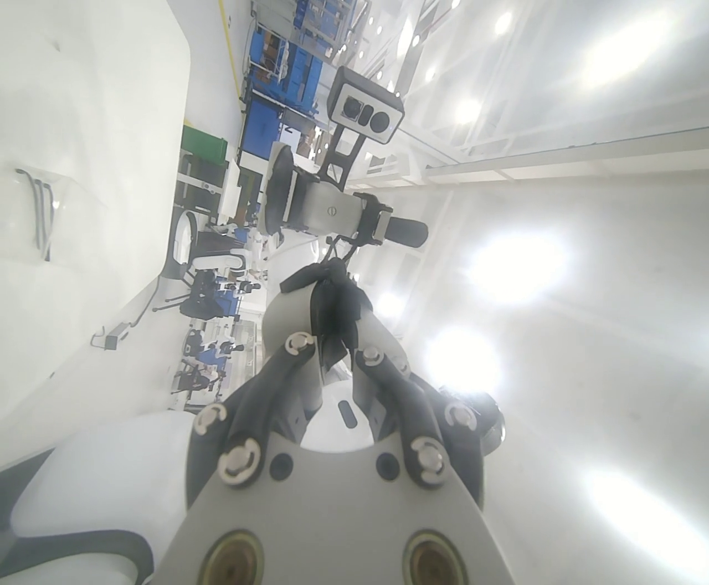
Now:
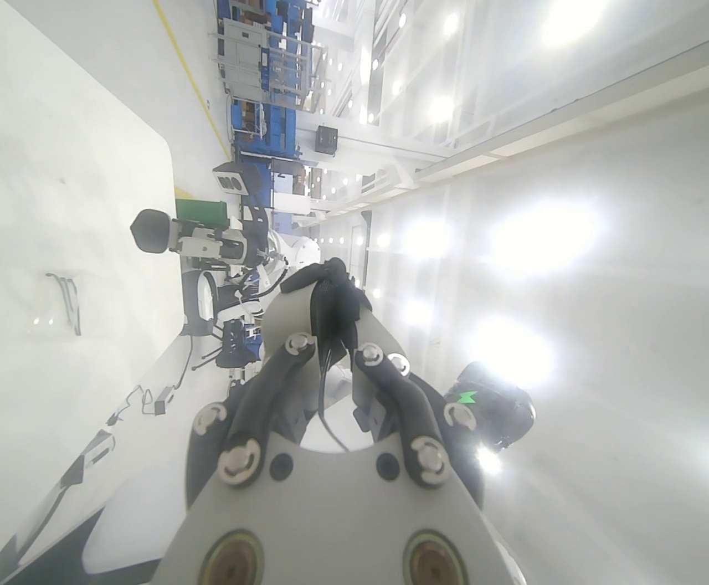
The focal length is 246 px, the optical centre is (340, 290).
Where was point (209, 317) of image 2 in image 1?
[183, 261]
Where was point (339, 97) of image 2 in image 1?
[370, 64]
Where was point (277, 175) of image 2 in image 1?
[285, 128]
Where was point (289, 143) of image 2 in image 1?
[307, 97]
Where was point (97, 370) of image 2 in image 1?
[61, 304]
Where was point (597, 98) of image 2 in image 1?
[611, 148]
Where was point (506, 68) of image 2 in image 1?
[540, 90]
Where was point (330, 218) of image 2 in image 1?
hidden
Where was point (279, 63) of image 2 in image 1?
[318, 3]
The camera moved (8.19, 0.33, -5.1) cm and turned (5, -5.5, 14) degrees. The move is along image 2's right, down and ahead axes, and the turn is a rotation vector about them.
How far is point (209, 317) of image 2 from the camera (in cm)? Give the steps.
Same point in image 1: (183, 261)
Lens distortion: small
Without the rotation = (183, 261) rotated by (-5, 5.5, -14) degrees = (215, 317)
Parallax in x = 215 - 209 = 6 px, too small to triangulate
Depth ≈ 282.6 cm
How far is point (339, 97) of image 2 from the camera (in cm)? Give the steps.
Same point in image 1: (370, 64)
Lens distortion: small
Without the rotation = (370, 64) rotated by (-5, 5.5, -14) degrees = (341, 96)
Parallax in x = 341 - 339 = 2 px, too small to triangulate
Depth ≈ 746.7 cm
